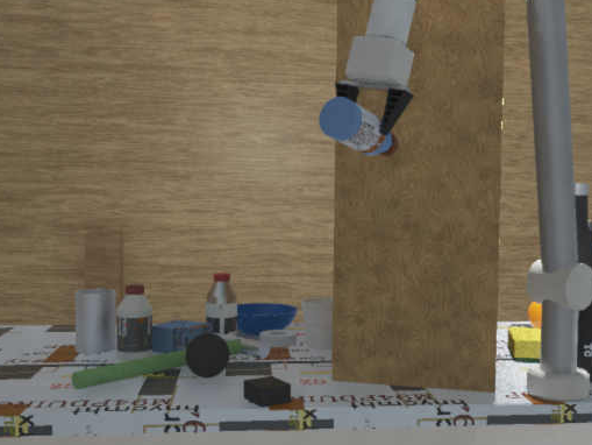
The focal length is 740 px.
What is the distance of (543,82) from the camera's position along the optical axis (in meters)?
0.99

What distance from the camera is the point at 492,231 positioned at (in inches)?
41.03

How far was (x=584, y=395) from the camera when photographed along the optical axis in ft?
3.32

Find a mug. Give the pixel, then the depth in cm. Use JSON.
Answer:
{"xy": [95, 320], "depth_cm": 129.0}

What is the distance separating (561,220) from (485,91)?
0.21 m

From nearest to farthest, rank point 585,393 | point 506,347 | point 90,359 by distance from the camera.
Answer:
point 585,393 < point 90,359 < point 506,347

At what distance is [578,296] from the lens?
1.00 m

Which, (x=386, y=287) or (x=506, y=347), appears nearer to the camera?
(x=386, y=287)

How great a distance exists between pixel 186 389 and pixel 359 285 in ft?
0.95

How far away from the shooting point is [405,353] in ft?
3.55

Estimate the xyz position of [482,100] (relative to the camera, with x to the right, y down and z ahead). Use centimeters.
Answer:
(26.3, -17.2, 103.8)

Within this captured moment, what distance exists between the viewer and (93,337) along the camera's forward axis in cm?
129.0

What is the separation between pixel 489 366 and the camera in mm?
1051

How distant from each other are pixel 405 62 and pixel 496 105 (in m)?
0.25

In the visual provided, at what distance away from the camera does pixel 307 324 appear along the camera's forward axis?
1.33m

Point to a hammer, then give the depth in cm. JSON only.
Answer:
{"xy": [161, 362], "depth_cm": 115.5}

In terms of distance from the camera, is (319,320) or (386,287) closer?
(386,287)

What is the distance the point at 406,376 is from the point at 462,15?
526mm

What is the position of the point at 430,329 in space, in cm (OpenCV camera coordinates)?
(19.7, 15.5, 107.2)
